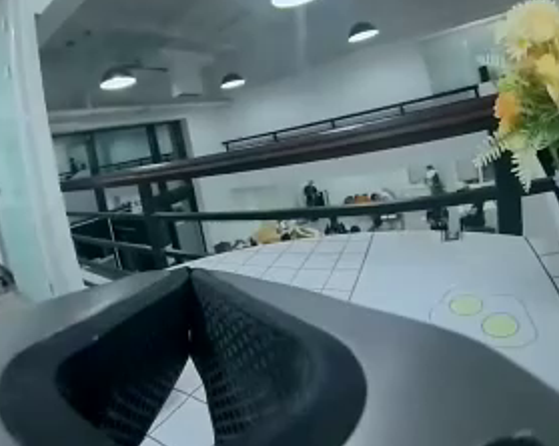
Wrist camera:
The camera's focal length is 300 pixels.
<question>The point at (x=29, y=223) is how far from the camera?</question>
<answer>about 4.8 feet</answer>
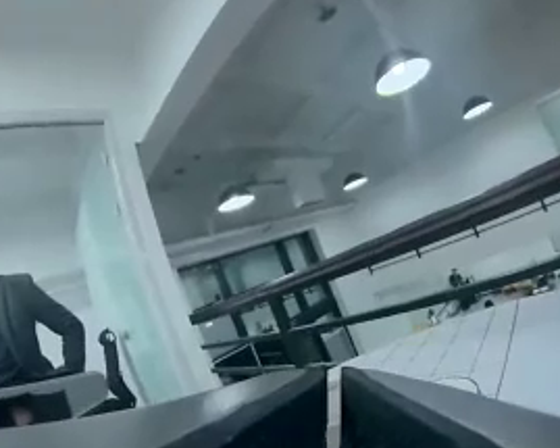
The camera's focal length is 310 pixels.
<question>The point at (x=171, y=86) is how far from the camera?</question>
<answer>about 5.3 feet</answer>
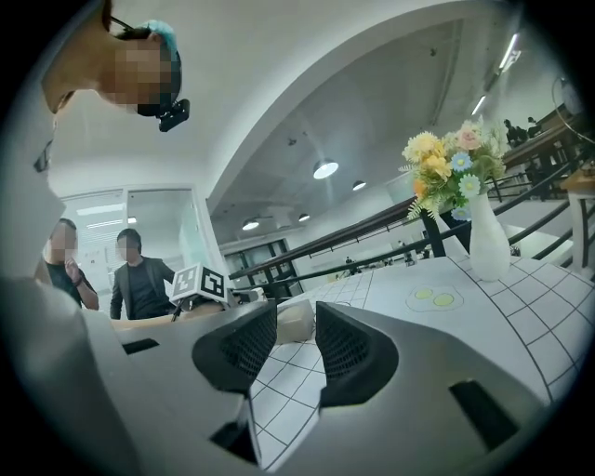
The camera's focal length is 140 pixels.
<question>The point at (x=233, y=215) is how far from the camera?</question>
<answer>about 15.2 feet</answer>
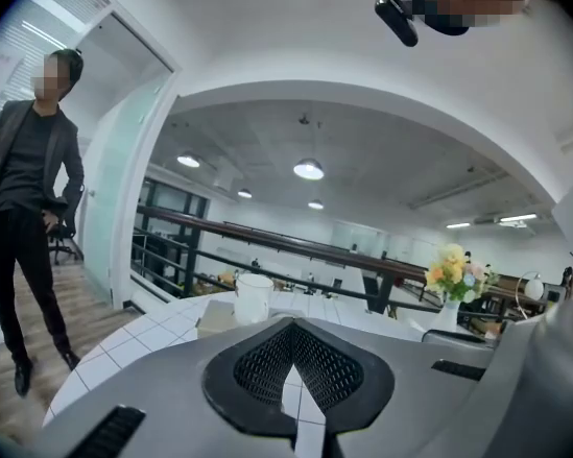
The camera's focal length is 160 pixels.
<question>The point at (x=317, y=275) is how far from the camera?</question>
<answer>about 19.9 feet</answer>
